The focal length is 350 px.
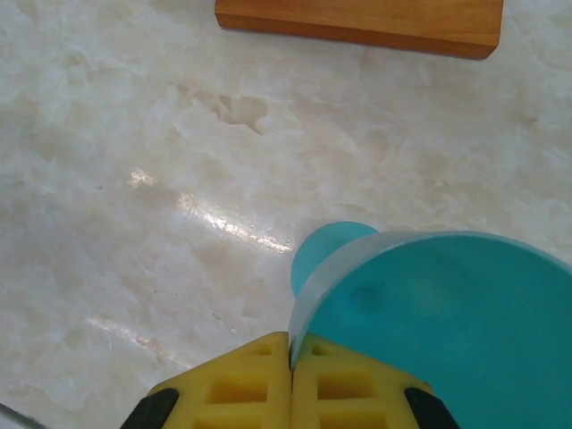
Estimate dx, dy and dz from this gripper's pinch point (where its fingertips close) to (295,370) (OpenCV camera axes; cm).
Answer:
(0.1, -0.4, -2.2)

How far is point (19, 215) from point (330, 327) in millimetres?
270

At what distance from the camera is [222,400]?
0.229ft

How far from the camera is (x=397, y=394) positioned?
6.1 centimetres

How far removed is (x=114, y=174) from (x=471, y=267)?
0.257 m

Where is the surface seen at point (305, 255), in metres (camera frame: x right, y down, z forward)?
(0.014, 0.026, 0.252)

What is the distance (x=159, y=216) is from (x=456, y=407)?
0.226 m

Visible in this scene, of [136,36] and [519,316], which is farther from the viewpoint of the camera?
[136,36]

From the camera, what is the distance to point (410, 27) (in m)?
0.256

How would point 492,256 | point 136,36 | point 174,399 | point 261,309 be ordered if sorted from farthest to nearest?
point 136,36 → point 261,309 → point 492,256 → point 174,399

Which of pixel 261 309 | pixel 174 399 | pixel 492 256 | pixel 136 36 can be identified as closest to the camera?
pixel 174 399

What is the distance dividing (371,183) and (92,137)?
22.3cm

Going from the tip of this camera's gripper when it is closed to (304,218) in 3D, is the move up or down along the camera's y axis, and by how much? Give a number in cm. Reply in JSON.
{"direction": "up", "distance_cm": 3.5}

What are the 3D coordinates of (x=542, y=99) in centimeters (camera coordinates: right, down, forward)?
(19.6, -9.1, 26.7)

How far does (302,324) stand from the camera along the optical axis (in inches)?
3.17

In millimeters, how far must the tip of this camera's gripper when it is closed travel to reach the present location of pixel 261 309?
170

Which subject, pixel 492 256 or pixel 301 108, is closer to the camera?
pixel 492 256

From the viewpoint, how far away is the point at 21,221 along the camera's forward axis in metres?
0.274

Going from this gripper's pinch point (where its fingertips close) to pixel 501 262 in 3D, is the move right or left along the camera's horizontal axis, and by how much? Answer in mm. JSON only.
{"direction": "right", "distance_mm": 66}

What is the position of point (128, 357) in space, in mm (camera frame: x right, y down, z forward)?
(-117, 104, 259)

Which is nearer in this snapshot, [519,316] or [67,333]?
[519,316]

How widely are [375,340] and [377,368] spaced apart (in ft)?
0.236

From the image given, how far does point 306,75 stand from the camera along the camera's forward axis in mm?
277

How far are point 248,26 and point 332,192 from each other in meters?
0.146

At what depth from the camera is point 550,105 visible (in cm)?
26.6

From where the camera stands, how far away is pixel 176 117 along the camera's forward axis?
278 millimetres

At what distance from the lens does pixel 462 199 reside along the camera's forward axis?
0.857ft
